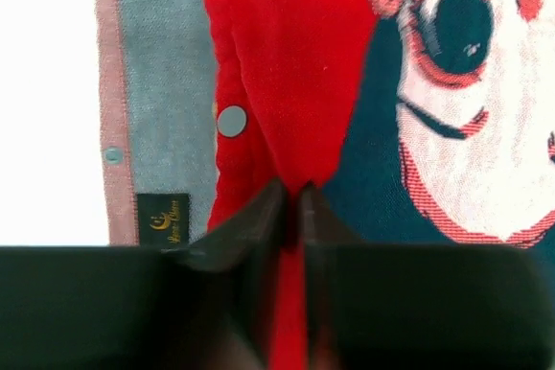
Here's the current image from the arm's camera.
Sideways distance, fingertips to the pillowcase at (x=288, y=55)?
Left: 0.2 centimeters.

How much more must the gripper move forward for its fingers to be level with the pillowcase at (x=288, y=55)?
About 4.3 centimeters.

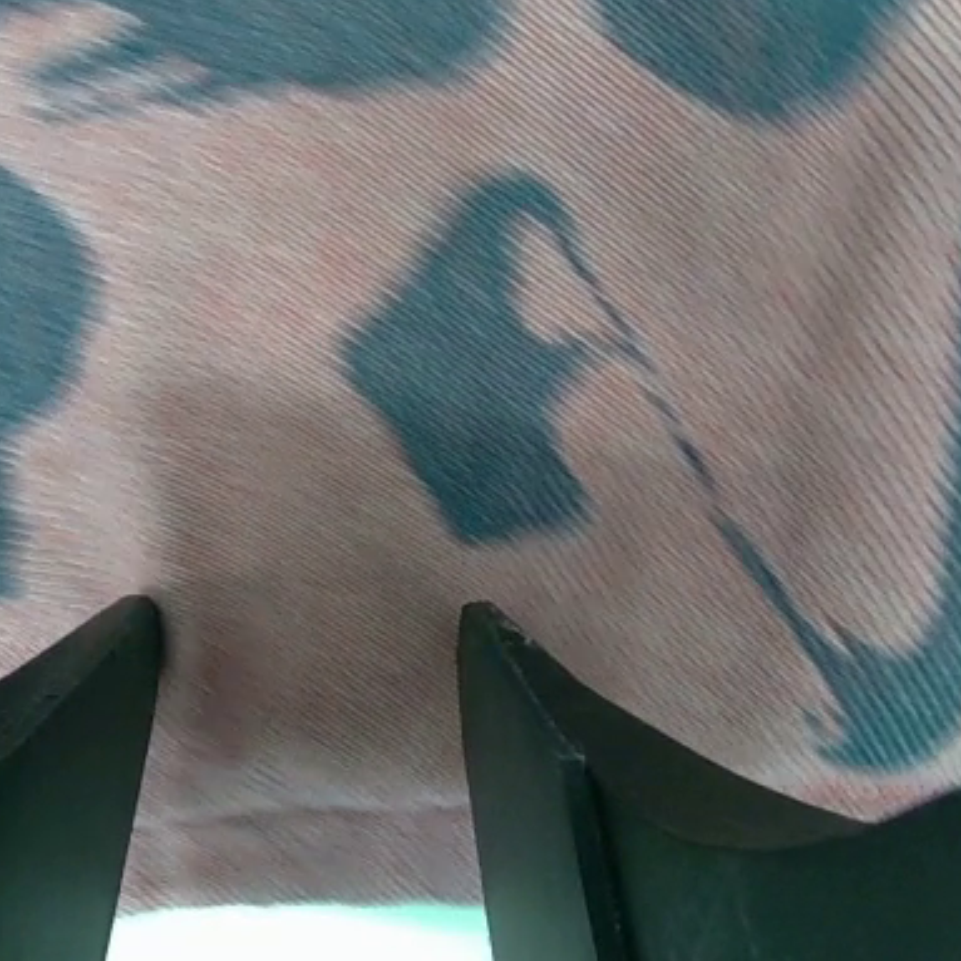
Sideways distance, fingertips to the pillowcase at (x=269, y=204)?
Left: 0.4 centimeters.

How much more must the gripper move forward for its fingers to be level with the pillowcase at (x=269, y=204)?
About 3.0 centimeters.

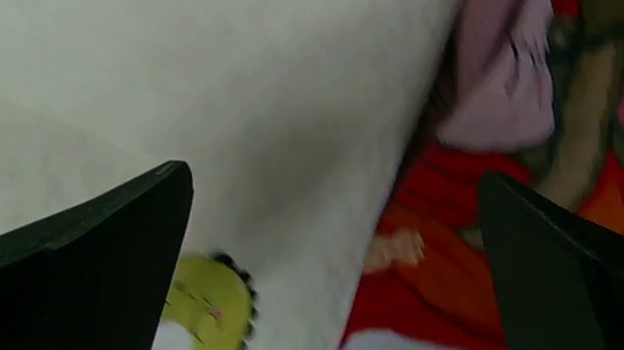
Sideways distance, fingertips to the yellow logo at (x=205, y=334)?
Left: 4.9 centimeters.

